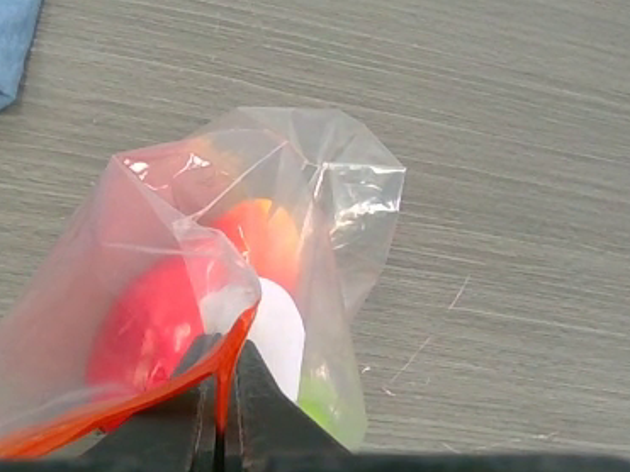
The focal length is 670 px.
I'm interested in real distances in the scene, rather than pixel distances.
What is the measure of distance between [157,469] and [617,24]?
0.572 meters

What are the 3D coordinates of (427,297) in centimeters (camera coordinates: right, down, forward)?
(6.7, 3.8, 41.6)

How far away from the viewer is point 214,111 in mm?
415

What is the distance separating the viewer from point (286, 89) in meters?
0.438

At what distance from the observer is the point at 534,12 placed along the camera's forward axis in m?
0.530

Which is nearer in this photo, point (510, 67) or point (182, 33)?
point (182, 33)

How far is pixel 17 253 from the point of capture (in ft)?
1.135

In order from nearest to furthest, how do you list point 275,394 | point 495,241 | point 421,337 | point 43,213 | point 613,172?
point 275,394, point 43,213, point 421,337, point 495,241, point 613,172

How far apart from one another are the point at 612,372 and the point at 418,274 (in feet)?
0.457

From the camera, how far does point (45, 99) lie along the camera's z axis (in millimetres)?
382

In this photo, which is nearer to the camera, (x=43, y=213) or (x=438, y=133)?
(x=43, y=213)

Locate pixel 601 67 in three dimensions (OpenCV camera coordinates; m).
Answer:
(0.212, -0.125, 0.532)

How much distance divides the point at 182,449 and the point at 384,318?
1.070ft

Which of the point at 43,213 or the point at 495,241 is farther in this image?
the point at 495,241

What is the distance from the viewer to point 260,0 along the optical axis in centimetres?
45.6

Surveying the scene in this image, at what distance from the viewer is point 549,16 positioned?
21.00 inches

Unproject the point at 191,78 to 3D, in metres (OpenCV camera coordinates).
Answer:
(-0.078, -0.099, 0.418)

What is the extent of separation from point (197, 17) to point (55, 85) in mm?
106

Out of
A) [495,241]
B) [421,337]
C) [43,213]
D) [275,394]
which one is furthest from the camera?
[495,241]

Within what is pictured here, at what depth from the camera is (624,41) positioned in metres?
0.549

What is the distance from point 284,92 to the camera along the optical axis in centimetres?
43.6

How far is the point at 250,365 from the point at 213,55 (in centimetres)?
34.2

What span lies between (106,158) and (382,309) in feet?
0.610
